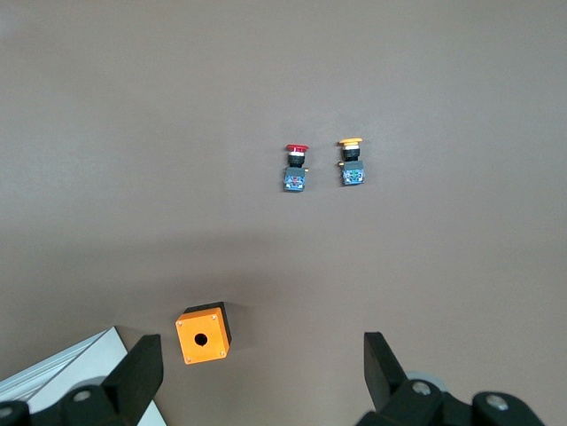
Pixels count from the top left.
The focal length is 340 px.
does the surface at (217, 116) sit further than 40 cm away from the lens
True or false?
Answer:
true
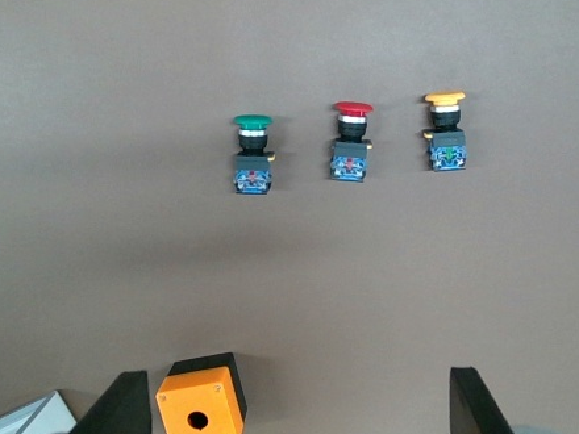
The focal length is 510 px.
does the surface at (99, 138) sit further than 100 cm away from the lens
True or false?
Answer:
false
